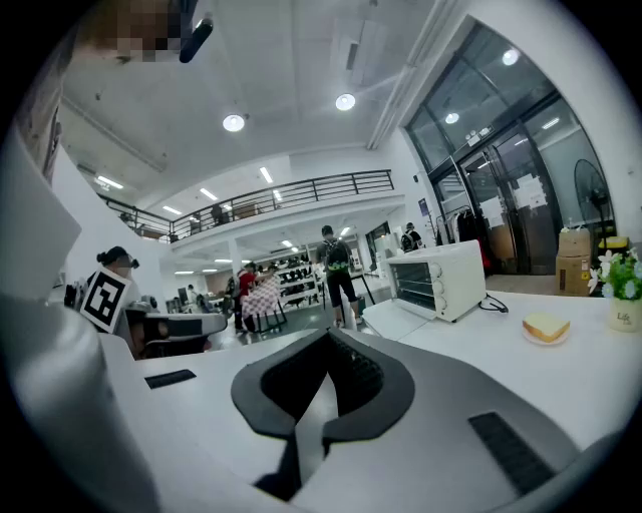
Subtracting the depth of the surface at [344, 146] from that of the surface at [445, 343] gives -4.10 meters.
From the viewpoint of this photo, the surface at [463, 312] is 0.43 meters away.
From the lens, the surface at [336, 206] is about 3.99 meters away.
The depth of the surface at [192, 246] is 3.77 meters.
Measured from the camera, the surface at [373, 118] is 3.82 meters away.
